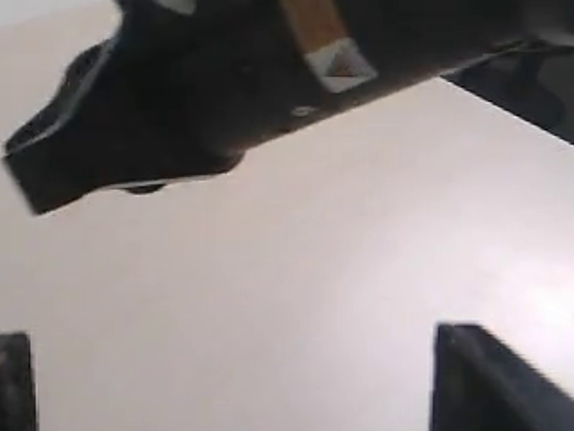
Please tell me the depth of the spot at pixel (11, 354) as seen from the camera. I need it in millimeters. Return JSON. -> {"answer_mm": 106}
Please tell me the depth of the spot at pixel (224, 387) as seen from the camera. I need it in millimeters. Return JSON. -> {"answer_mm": 556}
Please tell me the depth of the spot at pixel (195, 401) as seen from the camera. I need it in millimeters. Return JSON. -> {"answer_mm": 541}
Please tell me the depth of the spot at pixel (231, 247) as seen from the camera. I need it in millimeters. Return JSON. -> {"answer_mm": 666}
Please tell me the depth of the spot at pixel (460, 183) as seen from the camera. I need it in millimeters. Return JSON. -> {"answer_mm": 838}
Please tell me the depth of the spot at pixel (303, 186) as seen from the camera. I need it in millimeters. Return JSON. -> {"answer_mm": 759}
